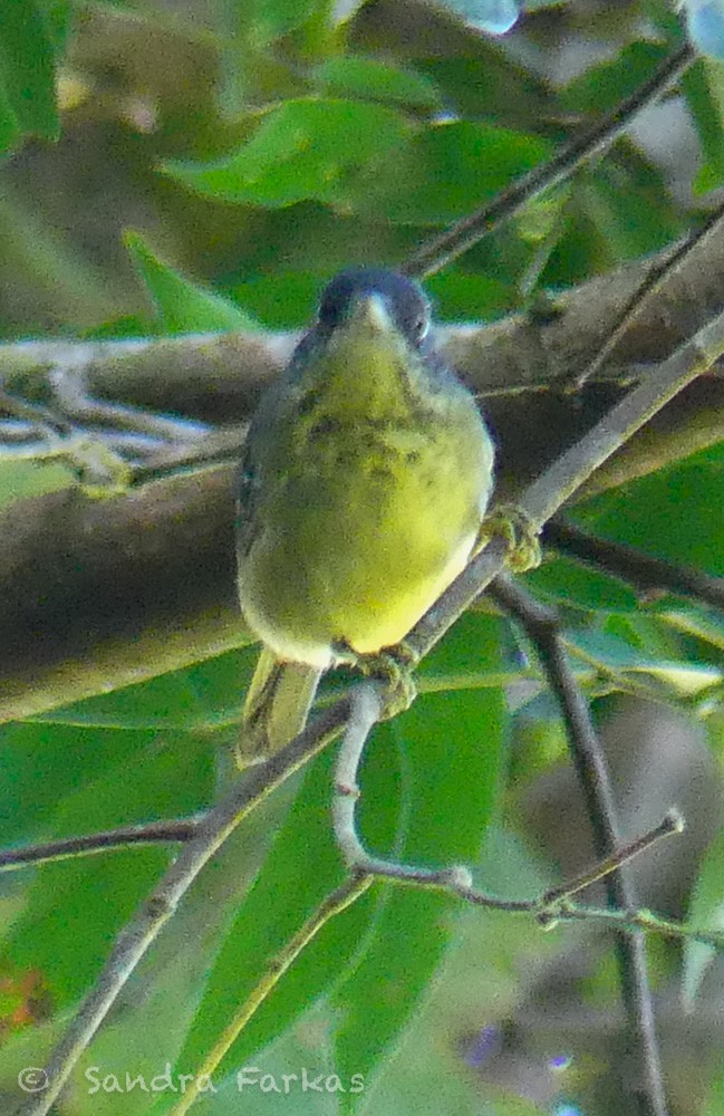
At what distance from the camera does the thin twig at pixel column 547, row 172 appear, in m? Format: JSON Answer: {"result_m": 0.461}
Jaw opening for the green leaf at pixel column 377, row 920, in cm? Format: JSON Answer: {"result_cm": 3.4}
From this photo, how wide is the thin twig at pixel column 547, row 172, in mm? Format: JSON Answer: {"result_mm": 4}
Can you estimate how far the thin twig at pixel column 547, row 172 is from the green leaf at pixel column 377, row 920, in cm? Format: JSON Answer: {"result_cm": 13.4}
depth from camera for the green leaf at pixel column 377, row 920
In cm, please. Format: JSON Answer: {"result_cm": 45.3}
